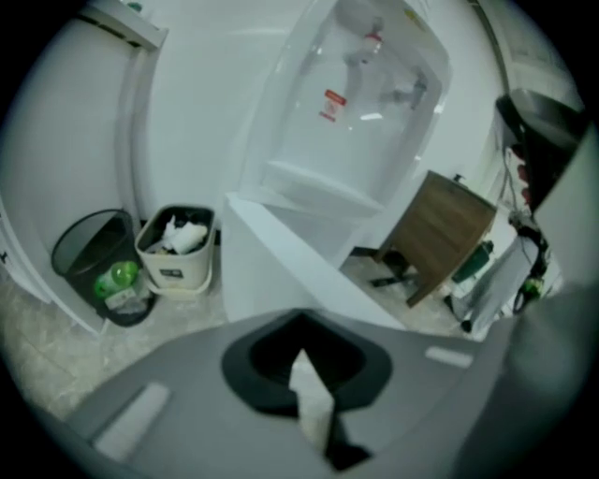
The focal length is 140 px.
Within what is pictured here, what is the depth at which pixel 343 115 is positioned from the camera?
0.167 m

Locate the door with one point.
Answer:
[282,272]

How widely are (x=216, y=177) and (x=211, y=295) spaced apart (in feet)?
1.344

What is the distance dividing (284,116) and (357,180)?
0.533ft

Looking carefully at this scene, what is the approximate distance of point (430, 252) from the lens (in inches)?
25.56

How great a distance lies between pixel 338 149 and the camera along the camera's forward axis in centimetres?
19.7

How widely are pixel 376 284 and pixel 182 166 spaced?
112.8 cm

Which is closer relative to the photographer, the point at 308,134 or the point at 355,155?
the point at 308,134

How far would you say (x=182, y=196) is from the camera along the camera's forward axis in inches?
16.39

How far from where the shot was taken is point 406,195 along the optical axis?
762 millimetres

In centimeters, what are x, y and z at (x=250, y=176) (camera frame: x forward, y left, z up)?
(16.9, 6.5, 8.2)

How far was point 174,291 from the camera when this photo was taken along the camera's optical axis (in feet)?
1.025

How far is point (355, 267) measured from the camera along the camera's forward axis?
0.876 m

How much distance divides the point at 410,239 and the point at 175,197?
4.090 ft

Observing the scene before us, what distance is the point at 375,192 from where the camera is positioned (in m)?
0.261

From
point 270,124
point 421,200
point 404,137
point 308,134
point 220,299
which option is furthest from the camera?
point 421,200

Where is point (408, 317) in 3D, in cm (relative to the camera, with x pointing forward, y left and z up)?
(66.8, -65.7, -47.5)

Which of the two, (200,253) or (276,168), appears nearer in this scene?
(276,168)
